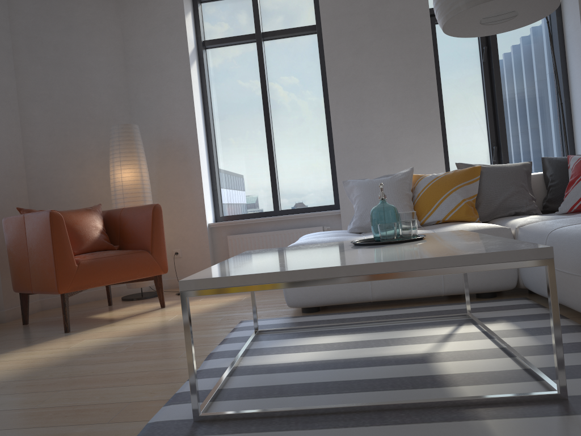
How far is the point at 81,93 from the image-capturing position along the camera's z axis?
467cm

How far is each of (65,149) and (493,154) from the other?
4.08m

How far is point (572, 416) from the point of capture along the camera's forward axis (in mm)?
1308

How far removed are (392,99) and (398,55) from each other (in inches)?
15.8

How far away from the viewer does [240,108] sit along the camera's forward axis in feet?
17.4

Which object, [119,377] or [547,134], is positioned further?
[547,134]

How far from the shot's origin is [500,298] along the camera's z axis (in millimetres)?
2899

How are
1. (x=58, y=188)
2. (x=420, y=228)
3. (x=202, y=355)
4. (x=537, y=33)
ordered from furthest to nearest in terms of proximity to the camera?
1. (x=537, y=33)
2. (x=58, y=188)
3. (x=420, y=228)
4. (x=202, y=355)

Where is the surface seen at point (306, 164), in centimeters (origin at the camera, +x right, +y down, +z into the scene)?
(16, -56, 525)

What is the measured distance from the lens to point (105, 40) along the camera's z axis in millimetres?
4847

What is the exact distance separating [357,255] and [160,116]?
3.69 meters

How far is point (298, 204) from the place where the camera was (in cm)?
527

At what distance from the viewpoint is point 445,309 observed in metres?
2.72

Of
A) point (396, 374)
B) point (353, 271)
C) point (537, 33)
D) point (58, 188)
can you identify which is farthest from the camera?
point (537, 33)

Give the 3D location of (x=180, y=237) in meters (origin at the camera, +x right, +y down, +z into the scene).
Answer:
(-1.08, 0.19, 4.93)

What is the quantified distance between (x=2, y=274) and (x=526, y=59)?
513cm

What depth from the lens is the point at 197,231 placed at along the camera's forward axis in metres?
4.91

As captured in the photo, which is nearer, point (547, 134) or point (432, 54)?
point (432, 54)

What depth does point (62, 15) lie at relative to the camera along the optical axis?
181 inches

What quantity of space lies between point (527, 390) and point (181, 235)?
387 cm

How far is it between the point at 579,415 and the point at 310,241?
190cm

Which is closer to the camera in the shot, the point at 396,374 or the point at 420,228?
the point at 396,374

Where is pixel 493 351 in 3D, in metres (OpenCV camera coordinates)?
(0.77, 0.51, 1.91)
